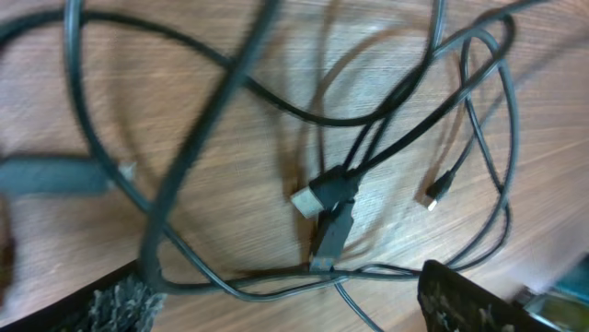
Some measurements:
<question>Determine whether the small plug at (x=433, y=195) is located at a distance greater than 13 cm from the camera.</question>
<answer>Yes.</answer>
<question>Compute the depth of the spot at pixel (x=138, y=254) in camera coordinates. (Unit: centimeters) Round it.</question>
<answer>11</answer>
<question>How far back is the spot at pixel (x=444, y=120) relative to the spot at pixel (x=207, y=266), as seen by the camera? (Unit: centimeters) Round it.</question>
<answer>6</answer>
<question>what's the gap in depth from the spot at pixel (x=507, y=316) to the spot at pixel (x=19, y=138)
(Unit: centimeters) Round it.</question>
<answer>2</answer>
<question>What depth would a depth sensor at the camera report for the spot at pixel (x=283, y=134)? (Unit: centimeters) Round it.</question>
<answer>13</answer>
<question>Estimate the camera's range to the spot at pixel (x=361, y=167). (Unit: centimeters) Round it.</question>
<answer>15</answer>
